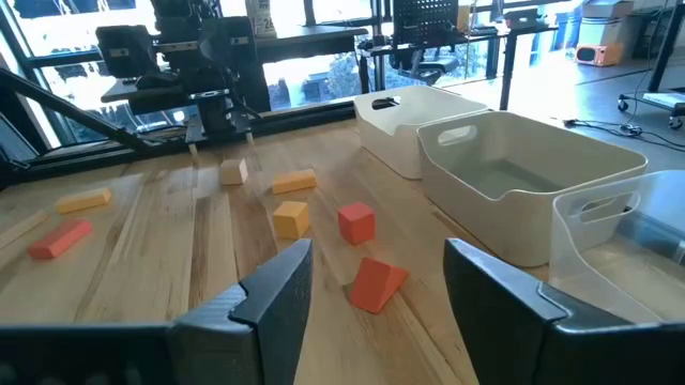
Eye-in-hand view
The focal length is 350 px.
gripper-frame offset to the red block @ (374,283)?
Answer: 1.0 centimeters right, then 11.6 centimeters down, then 14.8 centimeters forward
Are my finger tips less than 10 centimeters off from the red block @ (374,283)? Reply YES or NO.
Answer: NO
